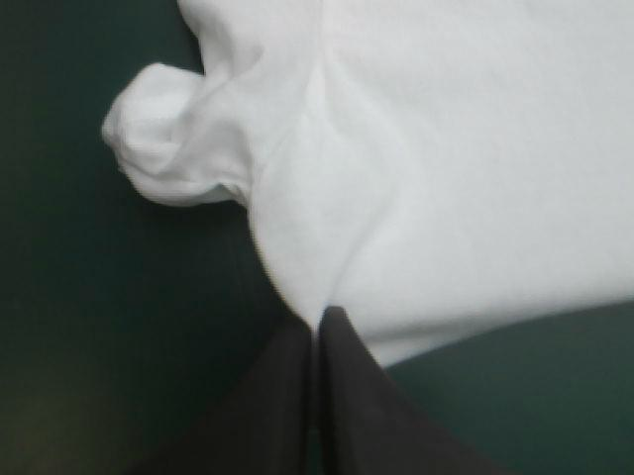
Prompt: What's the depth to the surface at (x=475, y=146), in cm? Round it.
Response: approximately 17 centimetres

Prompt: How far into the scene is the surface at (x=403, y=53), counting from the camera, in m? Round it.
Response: approximately 0.17 metres

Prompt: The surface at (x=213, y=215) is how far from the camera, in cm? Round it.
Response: approximately 17 centimetres

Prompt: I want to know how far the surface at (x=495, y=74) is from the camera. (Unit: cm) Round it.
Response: approximately 18 centimetres

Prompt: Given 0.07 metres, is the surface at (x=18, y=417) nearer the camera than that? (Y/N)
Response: N

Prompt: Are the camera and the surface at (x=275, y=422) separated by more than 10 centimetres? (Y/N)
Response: N

